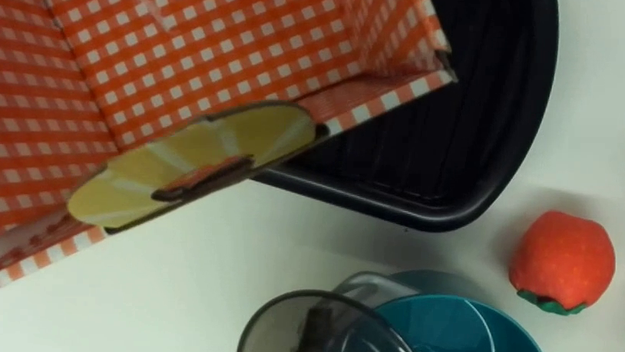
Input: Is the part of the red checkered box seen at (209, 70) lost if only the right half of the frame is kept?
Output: Yes.
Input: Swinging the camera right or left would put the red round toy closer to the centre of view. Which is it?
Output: Right.
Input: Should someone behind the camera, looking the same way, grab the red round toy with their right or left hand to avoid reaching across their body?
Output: Right.
